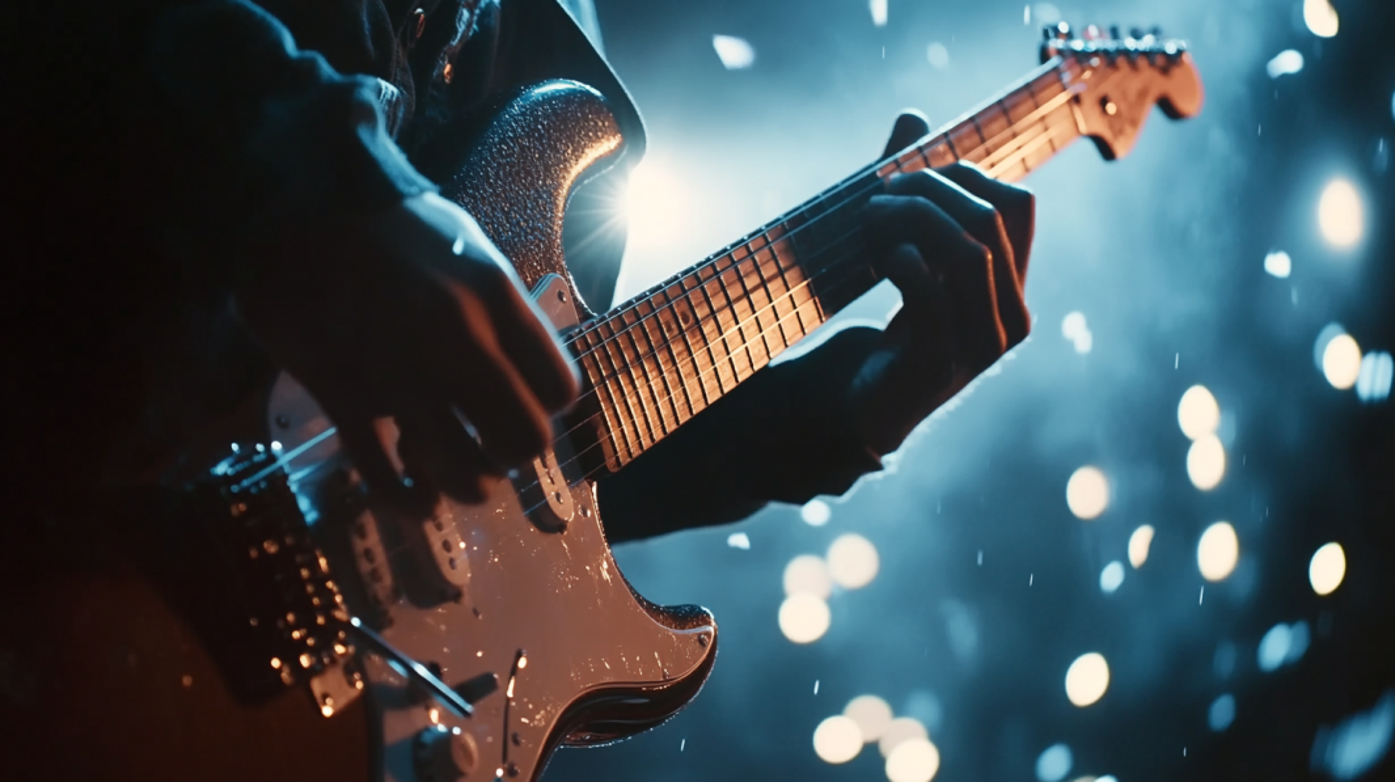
Which is further off, the surface at (1032, 142) or the surface at (542, 273)?
The surface at (1032, 142).
Which is further off, the surface at (954, 332) or the surface at (625, 362)?
The surface at (954, 332).
The fretboard located at (789, 277) — depth? I need it in m. A rough figure will do.
Approx. 0.70 m.
Distance from the surface at (625, 362) to the fretboard located at (789, 277)? I need it in m. A rough figure will do.
Approx. 0.16 m.
